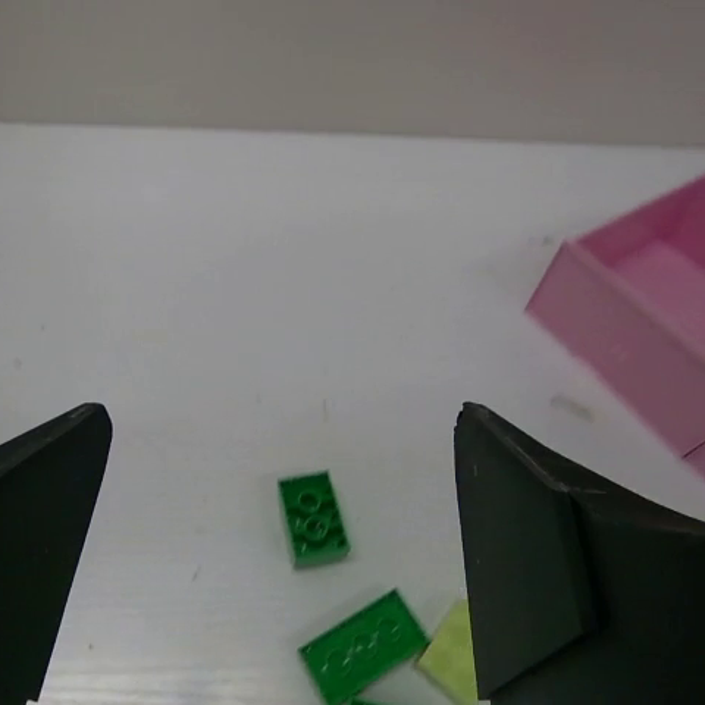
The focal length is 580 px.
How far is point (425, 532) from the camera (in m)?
0.33
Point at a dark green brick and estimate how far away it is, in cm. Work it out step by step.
Position in the image: (315, 519)
Endpoints: (304, 474), (324, 565)
Apparent size = sqrt((324 - 304)^2 + (565 - 474)^2) = 93 px
True size ≈ 5.0 cm
Distance from the camera = focal length * true size / apparent size = 580 * 5.0 / 93 = 31.2 cm
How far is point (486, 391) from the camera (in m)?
0.39
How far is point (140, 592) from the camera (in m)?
0.31
